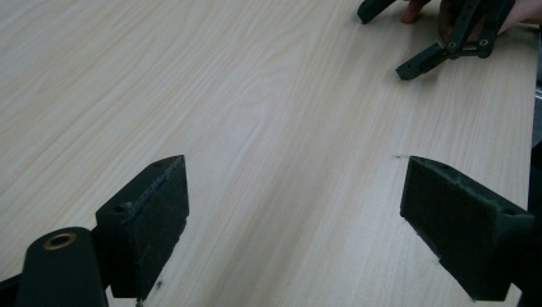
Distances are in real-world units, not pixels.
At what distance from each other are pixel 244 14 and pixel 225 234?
24.3cm

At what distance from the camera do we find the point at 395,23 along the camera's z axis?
0.32m

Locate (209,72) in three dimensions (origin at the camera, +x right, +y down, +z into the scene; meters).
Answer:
(-0.061, -0.080, 0.271)

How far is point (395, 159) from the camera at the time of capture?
238 millimetres

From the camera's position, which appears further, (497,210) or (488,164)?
(488,164)

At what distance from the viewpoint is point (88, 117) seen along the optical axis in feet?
0.79

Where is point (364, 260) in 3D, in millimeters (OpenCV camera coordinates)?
(67, 77, 199)

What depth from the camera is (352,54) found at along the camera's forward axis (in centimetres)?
29.3

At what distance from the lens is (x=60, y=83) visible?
0.26 meters

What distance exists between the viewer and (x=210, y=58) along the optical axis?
11.00 inches

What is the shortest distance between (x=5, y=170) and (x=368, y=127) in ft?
0.99

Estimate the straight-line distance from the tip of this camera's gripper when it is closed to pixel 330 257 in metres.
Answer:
0.11

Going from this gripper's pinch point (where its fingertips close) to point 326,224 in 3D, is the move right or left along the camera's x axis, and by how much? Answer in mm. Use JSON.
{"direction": "right", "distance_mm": 32}

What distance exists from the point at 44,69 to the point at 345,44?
0.992 ft

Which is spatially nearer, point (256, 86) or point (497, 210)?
point (497, 210)

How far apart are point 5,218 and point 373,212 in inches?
10.72

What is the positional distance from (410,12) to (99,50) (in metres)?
0.34

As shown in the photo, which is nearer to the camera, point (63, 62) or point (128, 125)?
point (128, 125)

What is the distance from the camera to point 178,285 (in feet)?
0.61

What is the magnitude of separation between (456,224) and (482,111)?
0.832 ft

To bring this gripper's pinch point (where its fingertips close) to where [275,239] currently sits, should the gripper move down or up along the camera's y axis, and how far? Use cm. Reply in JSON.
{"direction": "down", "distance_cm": 5.5}

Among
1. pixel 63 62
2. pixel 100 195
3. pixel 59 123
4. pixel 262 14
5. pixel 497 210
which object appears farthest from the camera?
pixel 262 14

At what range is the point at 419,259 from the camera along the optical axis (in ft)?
0.66

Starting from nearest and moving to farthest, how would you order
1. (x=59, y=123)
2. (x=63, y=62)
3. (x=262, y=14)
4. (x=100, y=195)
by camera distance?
(x=100, y=195) → (x=59, y=123) → (x=63, y=62) → (x=262, y=14)

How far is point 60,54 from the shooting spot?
0.27 metres

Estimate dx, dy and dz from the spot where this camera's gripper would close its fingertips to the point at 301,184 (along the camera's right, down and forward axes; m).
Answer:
(0.014, 0.017, 0.109)

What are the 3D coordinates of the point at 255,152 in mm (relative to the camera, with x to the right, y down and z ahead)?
(-13, -1, 233)
